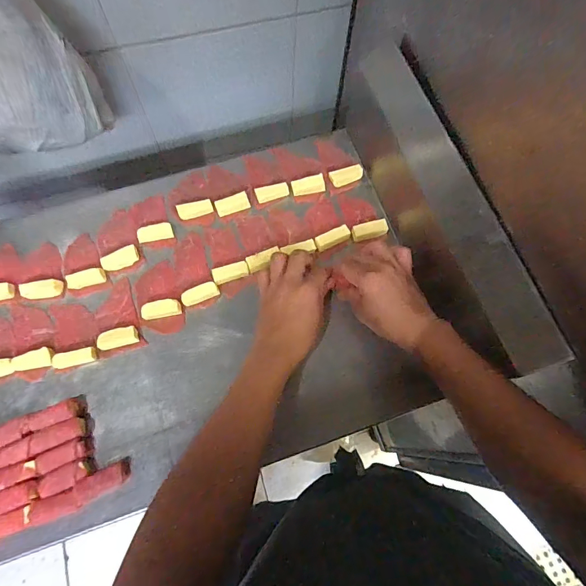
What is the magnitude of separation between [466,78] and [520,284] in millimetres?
220

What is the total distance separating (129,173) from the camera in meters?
0.91

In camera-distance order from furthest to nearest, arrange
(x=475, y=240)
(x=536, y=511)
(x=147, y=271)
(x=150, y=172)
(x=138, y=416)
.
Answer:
(x=150, y=172) > (x=147, y=271) > (x=138, y=416) > (x=475, y=240) > (x=536, y=511)

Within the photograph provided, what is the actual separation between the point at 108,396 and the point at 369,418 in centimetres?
32.3

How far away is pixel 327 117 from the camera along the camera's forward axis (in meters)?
0.86

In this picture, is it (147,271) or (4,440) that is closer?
(4,440)

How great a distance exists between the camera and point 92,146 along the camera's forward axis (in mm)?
842

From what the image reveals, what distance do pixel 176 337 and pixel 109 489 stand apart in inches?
7.24

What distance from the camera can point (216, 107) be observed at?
2.802 feet

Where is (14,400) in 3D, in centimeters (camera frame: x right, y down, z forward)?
(-33.7, 13.0, 48.2)

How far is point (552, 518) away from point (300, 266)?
34.7 centimetres

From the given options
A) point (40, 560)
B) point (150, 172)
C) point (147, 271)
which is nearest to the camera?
point (147, 271)

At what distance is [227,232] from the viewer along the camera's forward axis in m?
0.57

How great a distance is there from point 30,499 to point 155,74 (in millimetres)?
734

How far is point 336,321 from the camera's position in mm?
524

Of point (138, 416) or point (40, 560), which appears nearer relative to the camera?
point (138, 416)

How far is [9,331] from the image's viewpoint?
1.687 ft

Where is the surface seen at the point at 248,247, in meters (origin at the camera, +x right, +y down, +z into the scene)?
(-0.064, -0.065, 0.567)

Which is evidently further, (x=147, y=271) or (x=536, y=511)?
(x=147, y=271)

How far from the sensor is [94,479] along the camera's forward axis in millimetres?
442

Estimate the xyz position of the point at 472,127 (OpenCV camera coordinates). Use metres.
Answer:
(0.191, -0.176, 0.424)

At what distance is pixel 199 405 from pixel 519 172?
433 mm

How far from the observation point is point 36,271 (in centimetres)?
53.3
